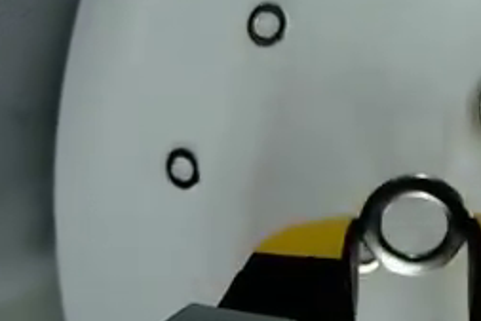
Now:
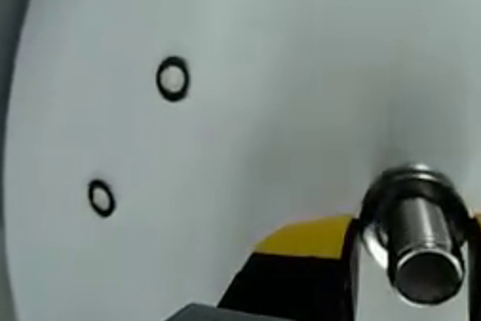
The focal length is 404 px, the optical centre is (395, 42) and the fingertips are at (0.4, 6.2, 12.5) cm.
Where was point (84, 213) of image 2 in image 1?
[162, 188]
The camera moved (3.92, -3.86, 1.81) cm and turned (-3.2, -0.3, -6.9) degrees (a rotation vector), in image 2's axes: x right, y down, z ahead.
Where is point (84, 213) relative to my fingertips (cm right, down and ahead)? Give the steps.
Same point in image 1: (162, 188)
Lens distortion: too large to triangulate
Depth ≈ 14.5 cm
Right of the camera ≈ -15.7 cm
Down from the camera ≈ 8.6 cm
From the fingertips = (right, down, depth) − fingertips = (-15.7, 8.6, 14.5) − (0.4, 6.2, 12.5) = (-16.1, 2.4, 2.0) cm
If I closed now, would that point be between the fingertips? no
